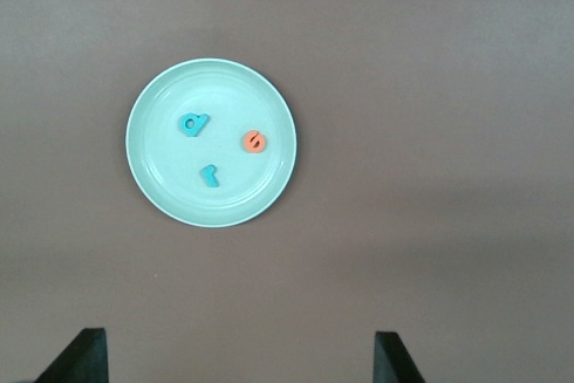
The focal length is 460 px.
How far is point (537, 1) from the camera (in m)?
0.523
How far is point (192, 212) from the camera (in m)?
0.554
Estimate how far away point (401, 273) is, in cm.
58.6
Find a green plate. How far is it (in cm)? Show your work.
Pixel: (159, 192)
Endpoints: (125, 143), (296, 143)
Size in pixels = 296 - 125 = 171 px
Physical size ≈ 19.9 cm
Distance = focal length × physical size / size in pixels = 460 × 19.9 / 171 = 53.5 cm
